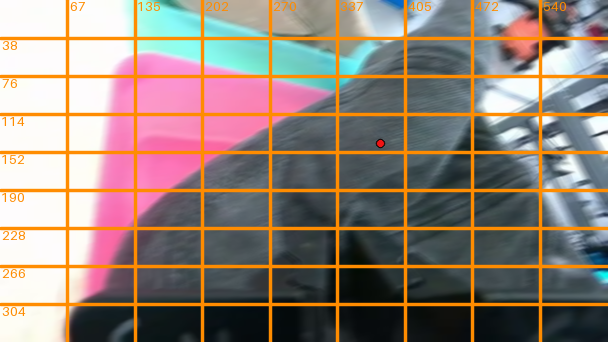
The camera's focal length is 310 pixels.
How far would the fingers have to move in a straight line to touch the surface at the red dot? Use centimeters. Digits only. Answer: 3.3
